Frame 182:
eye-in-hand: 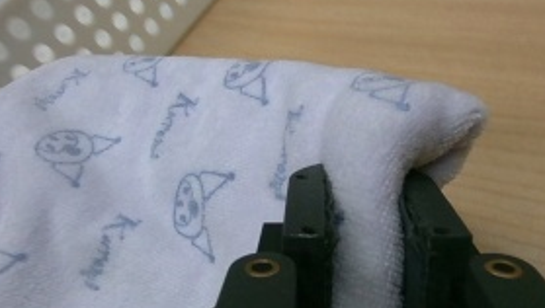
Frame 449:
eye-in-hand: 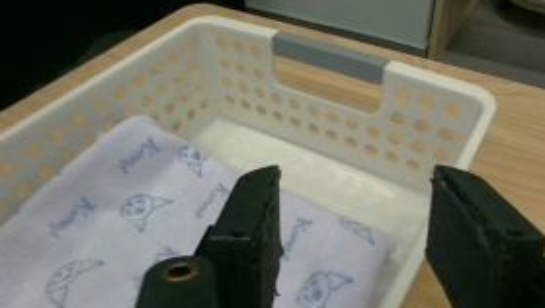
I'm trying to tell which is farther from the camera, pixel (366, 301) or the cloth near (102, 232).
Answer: The cloth near (102, 232).
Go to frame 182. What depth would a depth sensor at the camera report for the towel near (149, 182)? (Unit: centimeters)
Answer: 13.6 cm.
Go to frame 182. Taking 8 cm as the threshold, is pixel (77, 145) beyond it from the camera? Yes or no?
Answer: Yes.
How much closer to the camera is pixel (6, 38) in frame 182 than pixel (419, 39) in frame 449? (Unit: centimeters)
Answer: 115.7 cm.
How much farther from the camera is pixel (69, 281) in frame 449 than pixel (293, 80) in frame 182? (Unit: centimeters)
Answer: 9.5 cm.
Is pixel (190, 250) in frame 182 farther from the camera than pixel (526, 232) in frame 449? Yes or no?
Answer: Yes.
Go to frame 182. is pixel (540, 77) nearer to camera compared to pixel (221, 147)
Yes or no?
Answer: No.
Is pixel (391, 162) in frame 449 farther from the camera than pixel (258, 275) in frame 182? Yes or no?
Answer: Yes.
